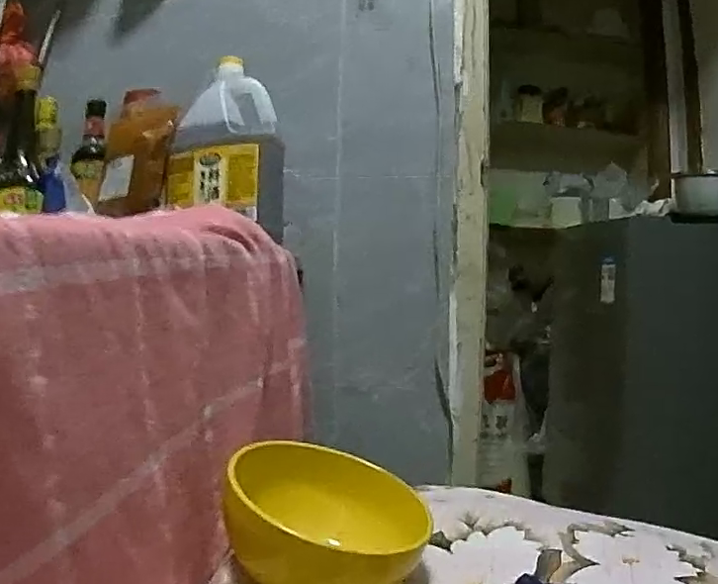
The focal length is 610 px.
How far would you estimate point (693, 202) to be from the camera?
1325mm

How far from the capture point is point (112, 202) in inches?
28.35

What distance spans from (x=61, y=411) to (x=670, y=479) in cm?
127.8

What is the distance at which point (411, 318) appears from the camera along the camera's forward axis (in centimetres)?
83.0

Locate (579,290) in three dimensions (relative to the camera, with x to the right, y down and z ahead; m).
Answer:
(0.535, -0.017, 1.429)

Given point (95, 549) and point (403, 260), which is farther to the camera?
point (403, 260)

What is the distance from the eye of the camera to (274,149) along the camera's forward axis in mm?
709

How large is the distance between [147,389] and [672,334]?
44.52 inches

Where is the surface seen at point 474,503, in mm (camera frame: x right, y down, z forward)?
(96, 175, 479)

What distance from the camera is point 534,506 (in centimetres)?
48.1

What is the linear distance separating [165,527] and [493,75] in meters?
2.085

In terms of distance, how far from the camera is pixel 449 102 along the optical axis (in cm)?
82.3

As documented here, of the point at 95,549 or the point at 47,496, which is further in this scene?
the point at 95,549

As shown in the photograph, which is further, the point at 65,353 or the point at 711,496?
the point at 711,496

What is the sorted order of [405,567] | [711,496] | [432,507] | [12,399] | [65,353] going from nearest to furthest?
[12,399], [65,353], [405,567], [432,507], [711,496]

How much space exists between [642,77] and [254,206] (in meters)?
1.889

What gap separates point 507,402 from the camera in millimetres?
1714

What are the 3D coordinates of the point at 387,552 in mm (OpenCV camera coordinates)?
(15, 146, 319)

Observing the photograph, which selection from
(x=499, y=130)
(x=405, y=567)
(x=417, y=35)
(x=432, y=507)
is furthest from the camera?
(x=499, y=130)

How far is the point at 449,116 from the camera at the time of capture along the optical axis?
824mm

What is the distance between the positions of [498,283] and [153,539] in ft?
5.280

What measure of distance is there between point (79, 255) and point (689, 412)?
4.102ft

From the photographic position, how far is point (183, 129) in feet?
2.325
